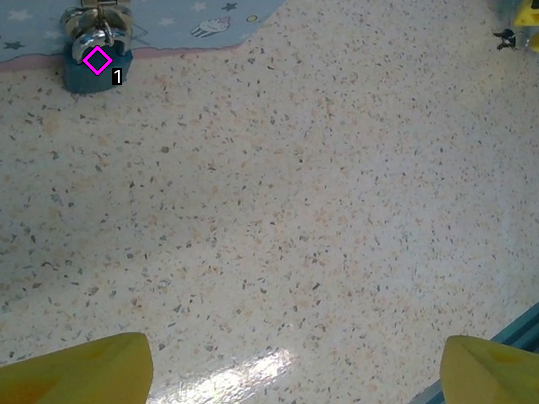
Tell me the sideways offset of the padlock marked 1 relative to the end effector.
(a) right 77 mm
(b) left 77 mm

b

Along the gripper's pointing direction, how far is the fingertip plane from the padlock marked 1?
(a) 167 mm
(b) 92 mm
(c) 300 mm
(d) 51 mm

b

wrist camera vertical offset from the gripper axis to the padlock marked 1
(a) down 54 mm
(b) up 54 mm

b

